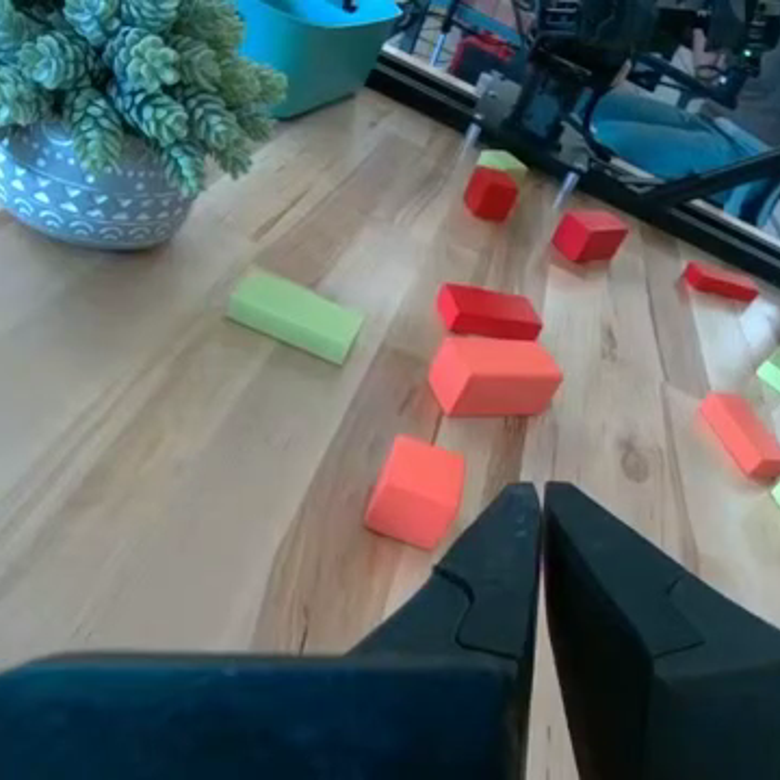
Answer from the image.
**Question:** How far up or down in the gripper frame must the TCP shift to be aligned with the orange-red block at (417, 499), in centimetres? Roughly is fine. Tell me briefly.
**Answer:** You'd move 7 centimetres down.

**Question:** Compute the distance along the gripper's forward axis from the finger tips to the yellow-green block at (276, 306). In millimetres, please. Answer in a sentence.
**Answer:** Measured along the approach axis, the fingertips are short of the yellow-green block at (276, 306) by 238 millimetres.

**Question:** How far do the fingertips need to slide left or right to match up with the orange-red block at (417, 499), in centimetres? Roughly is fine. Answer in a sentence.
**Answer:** The lateral shift required before the jaws line up with the orange-red block at (417, 499) is 4 centimetres to the left.

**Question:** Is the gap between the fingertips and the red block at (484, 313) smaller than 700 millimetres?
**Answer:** Yes.

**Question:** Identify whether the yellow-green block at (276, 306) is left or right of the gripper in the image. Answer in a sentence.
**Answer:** To center on the yellow-green block at (276, 306), the arm must translate left.

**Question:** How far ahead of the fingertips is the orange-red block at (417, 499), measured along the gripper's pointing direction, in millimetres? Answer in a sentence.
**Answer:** Projected onto the approach axis, the distance from the fingertips to the orange-red block at (417, 499) comes to 141 millimetres.

